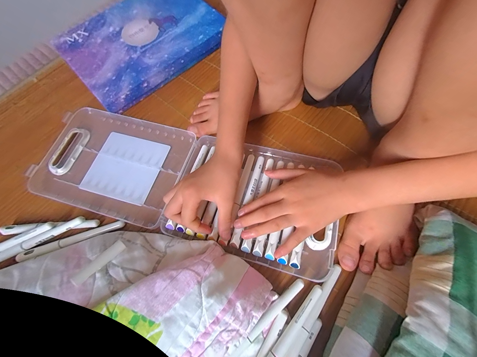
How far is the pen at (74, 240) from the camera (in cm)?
27.2
